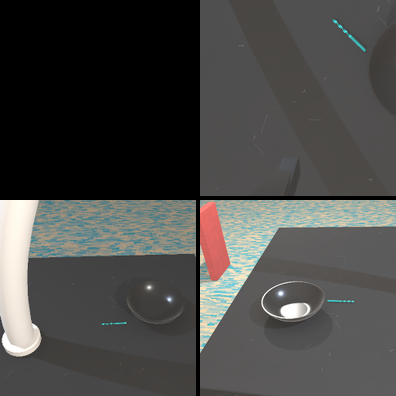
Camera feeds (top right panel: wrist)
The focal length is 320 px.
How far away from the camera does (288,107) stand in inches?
20.62

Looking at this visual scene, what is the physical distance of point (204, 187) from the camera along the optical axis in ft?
2.054

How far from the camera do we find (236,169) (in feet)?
1.937

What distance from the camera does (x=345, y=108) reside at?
19.15 inches

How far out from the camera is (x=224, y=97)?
566 millimetres

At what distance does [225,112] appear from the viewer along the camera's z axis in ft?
1.874

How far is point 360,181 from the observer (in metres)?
0.505

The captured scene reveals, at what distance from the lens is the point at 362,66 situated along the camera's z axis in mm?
461
